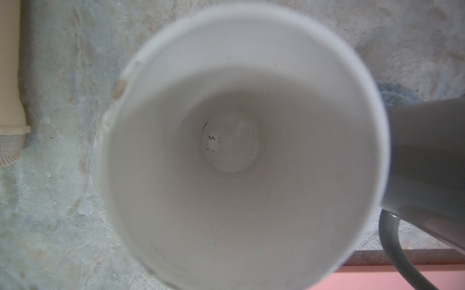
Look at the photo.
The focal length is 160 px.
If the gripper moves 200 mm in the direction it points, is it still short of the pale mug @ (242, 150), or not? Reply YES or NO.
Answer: NO
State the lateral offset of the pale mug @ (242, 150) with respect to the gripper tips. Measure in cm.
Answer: right by 1.4 cm
